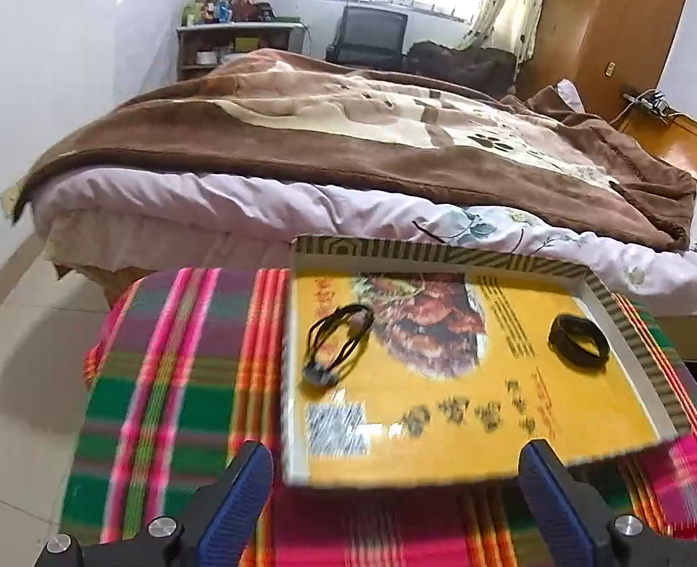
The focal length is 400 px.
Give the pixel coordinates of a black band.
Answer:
(578, 340)

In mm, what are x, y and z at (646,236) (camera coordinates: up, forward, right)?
(144, 769, 719)

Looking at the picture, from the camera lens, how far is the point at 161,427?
0.23 m

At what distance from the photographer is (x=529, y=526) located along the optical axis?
19.7cm

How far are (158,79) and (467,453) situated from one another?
241.0cm

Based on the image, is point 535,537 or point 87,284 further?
point 87,284

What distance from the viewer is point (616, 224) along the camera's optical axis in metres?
0.78

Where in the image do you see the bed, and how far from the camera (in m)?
(338, 145), 0.775 m

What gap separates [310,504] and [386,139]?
2.672ft

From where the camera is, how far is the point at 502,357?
1.008 ft

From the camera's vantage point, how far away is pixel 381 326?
32.1 cm

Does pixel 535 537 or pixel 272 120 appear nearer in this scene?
pixel 535 537

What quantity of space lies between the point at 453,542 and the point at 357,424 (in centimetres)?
9.8

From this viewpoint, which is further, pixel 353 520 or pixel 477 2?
pixel 477 2

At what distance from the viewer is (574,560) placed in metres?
0.06

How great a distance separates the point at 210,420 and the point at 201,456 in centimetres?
2.7

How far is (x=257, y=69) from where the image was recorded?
4.390 feet

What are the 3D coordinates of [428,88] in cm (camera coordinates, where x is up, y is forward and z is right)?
(94.0, 169.8, 34.5)

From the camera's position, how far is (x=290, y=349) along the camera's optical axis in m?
0.27

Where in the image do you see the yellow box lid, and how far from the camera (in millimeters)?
(574, 406), 273 millimeters
